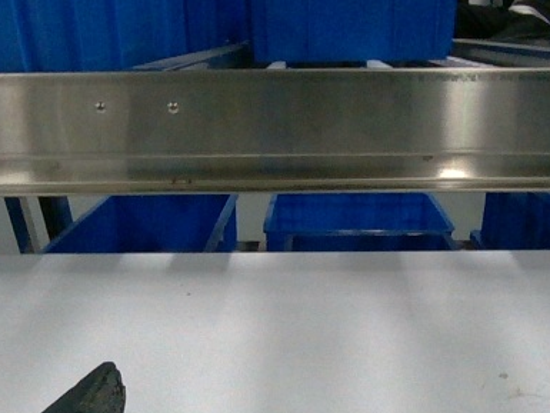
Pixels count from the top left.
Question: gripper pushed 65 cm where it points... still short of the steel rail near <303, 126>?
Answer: Nope.

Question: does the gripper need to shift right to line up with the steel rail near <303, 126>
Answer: Nope.

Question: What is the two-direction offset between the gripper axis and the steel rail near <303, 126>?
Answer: 1.5 cm left, 7.7 cm down.

